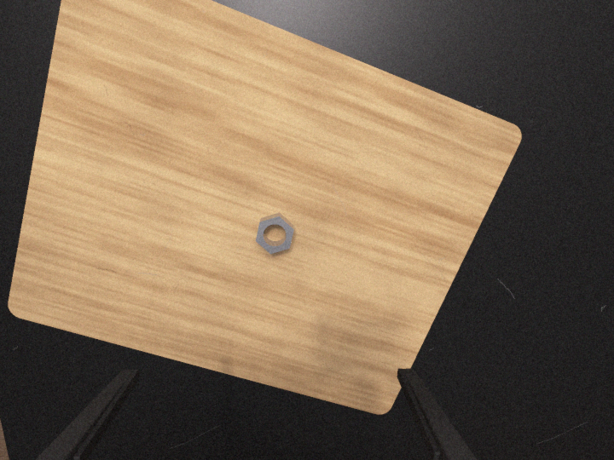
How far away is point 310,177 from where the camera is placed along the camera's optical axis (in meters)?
0.27

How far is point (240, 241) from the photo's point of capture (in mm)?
279

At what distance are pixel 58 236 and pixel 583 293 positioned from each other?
42.5cm

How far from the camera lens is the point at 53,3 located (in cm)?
23.3

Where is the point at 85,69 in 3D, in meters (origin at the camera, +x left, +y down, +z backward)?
(0.149, -0.108, -0.243)

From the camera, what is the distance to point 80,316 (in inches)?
11.34

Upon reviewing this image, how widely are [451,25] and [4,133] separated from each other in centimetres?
31.8

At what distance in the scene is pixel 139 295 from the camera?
28.6 centimetres

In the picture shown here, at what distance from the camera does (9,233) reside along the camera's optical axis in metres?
0.27

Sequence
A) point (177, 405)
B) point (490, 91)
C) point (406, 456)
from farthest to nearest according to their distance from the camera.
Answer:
point (406, 456), point (177, 405), point (490, 91)

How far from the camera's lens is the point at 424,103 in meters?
0.26

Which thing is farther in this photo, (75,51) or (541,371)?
(541,371)

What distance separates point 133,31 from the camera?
0.24m

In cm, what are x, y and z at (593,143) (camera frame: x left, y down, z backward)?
(-21.7, -6.6, -27.4)

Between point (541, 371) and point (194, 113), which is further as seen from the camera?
point (541, 371)

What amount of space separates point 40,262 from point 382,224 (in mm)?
263

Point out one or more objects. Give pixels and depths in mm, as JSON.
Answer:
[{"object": "nut", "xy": [269, 243], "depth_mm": 272}]

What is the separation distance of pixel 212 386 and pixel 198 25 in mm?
280
